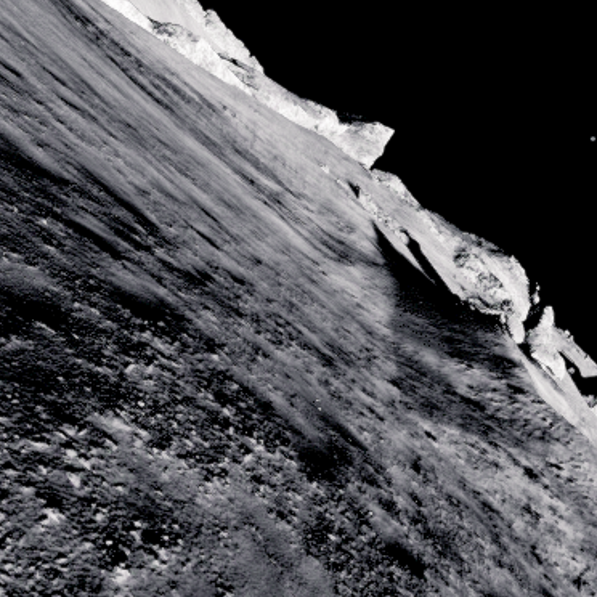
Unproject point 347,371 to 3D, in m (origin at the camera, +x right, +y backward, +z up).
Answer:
(0.92, -9.86, -1.32)

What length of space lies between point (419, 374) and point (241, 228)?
23.0 feet

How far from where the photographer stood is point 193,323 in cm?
513

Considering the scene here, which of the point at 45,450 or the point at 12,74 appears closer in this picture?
the point at 45,450

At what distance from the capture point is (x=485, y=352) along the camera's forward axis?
22.1 m

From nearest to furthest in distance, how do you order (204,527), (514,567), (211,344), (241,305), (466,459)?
(204,527) → (211,344) → (241,305) → (514,567) → (466,459)

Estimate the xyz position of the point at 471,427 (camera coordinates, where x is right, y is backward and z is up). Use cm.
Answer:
(452, -1396, -330)

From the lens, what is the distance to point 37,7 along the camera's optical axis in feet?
39.7

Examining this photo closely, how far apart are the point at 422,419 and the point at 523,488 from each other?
3.87 metres

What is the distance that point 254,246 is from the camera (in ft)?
39.2

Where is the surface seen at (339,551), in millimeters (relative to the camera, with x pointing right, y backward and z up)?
(292, -3910, -1791)

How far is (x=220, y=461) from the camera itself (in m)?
3.44

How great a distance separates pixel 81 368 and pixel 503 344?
24.5 metres

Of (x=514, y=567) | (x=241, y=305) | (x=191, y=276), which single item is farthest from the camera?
(x=514, y=567)

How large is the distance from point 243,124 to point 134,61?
9.74m

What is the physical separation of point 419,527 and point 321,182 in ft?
98.1

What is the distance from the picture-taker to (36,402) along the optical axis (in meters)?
2.39

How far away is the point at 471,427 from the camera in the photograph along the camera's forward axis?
45.8 feet

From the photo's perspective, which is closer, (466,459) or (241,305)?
(241,305)

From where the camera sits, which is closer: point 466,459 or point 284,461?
point 284,461

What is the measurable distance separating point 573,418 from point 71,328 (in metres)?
35.3

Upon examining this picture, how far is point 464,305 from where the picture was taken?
29.4 m

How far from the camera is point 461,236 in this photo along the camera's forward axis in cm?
5263
